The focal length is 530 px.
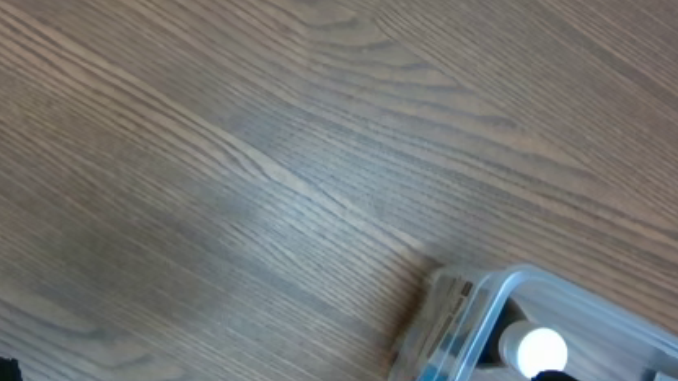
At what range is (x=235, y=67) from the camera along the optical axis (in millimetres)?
368

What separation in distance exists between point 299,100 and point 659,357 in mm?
361

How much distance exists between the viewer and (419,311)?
404 millimetres

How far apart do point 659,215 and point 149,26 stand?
42.5cm

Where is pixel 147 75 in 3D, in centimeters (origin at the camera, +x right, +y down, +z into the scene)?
(-13.1, -7.9, 35.1)

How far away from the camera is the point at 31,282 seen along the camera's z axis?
329 mm

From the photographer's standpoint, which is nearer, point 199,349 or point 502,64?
point 199,349

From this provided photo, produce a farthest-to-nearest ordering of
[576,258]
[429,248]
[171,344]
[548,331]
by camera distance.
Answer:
[576,258]
[429,248]
[171,344]
[548,331]

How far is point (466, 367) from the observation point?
31.4 cm

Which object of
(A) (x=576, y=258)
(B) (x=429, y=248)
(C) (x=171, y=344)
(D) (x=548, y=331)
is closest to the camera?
(D) (x=548, y=331)

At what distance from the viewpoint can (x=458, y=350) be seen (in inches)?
13.01

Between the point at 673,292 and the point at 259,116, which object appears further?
the point at 673,292

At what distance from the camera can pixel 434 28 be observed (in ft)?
1.343

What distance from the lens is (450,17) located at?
1.355ft

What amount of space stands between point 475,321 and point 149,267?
214 millimetres

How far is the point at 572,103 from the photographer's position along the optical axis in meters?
0.441

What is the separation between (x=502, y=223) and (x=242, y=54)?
0.234 meters

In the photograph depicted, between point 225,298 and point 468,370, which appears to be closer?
point 468,370

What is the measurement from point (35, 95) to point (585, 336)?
1.476 feet

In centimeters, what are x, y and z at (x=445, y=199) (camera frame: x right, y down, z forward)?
(7.8, 0.7, 41.1)

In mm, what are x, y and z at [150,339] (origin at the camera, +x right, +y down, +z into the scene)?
(-130, 103, 350)

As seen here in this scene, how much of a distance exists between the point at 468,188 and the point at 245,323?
19.5 centimetres

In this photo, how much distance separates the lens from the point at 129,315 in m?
0.346
